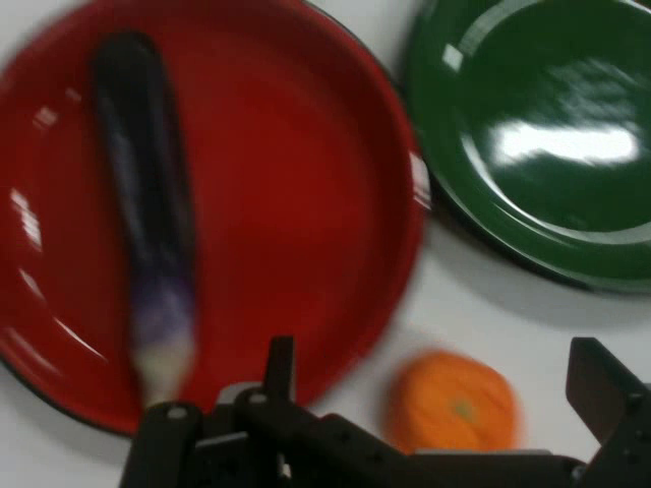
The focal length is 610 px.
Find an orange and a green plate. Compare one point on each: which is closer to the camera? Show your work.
Orange: pixel (454, 402), depth ≈ 28.3 cm
Green plate: pixel (539, 132), depth ≈ 35.2 cm
Comparison: 28.3 < 35.2
Closer to the camera: orange
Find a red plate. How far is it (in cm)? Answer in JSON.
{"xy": [305, 203], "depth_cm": 34.1}
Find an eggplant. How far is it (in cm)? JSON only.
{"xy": [148, 224], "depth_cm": 31.2}
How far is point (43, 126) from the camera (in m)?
0.345
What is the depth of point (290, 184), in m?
0.344
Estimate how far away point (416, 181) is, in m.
0.314
